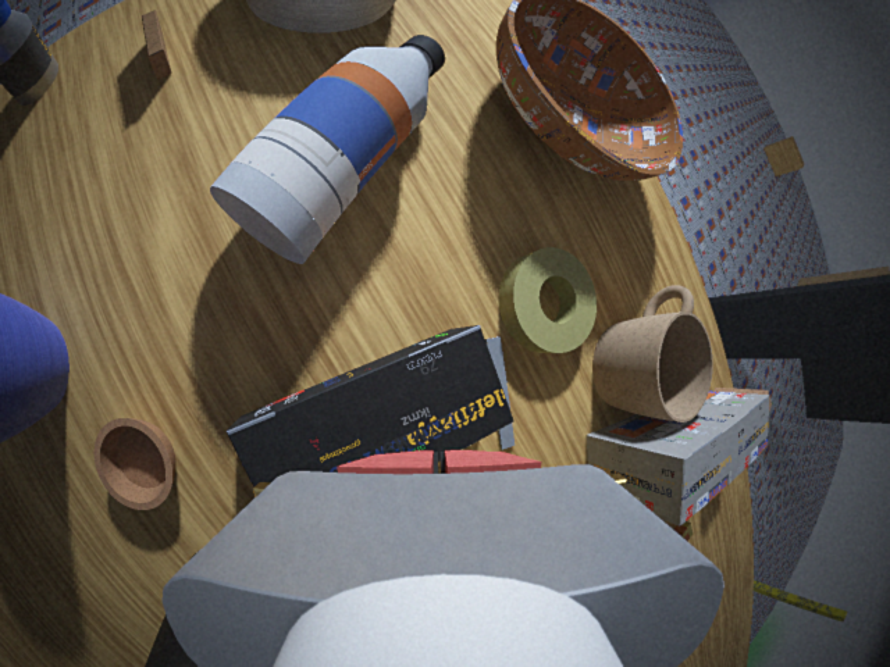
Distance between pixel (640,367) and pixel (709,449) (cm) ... 7.5
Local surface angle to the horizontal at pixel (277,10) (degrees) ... 79
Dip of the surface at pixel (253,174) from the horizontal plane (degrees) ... 14
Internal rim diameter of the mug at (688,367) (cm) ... 7.4
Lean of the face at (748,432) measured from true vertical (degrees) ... 90
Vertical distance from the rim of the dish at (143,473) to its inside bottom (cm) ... 1.5
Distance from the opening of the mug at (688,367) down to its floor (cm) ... 5.8
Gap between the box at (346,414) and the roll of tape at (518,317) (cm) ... 3.7
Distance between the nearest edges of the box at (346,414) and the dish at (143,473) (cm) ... 4.4
